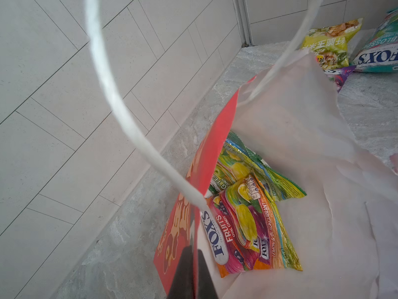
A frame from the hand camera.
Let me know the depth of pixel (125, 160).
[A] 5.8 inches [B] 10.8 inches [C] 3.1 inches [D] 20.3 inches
D
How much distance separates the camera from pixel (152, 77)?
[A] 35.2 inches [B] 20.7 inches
B
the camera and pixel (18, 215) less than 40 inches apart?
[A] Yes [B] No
A
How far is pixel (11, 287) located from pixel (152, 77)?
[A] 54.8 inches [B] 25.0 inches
B
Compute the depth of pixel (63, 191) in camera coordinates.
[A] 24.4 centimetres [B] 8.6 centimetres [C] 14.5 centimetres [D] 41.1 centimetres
D
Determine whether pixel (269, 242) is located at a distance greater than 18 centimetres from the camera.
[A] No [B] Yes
B
